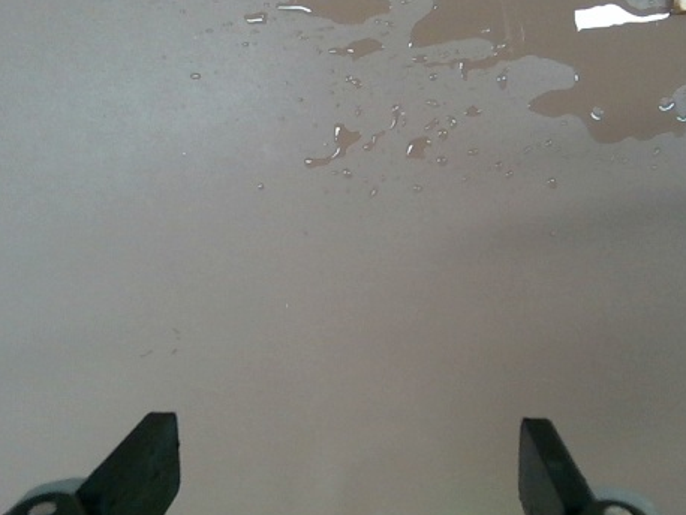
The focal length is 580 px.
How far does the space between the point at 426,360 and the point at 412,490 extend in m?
0.17

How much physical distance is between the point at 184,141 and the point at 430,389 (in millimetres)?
381

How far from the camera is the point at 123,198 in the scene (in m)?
0.63

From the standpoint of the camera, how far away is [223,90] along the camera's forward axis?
594 mm

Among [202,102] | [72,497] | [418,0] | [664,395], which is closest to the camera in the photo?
[72,497]

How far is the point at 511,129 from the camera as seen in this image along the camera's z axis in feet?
1.91

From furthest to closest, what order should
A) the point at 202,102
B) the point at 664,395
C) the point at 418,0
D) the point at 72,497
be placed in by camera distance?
the point at 664,395 → the point at 202,102 → the point at 418,0 → the point at 72,497

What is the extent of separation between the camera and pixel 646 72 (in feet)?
1.83

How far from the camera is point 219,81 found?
23.29 inches

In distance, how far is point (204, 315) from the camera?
658 millimetres

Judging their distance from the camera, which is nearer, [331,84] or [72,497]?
[72,497]

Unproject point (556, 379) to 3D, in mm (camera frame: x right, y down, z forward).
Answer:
(242, 138, 648)

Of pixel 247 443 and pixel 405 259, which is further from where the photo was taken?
pixel 247 443

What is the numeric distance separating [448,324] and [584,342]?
0.15 metres

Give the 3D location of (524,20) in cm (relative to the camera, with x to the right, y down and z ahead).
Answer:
(18.1, -23.6, 55.4)

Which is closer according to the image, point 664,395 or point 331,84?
point 331,84

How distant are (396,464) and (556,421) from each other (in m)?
0.19

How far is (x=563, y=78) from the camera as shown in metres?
0.56

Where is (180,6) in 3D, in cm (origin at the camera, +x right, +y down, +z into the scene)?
(-16.1, -24.9, 57.6)

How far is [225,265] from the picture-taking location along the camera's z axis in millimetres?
641

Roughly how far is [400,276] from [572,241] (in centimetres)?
18.9

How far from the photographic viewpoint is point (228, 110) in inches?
23.56

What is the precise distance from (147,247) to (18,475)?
0.33 metres
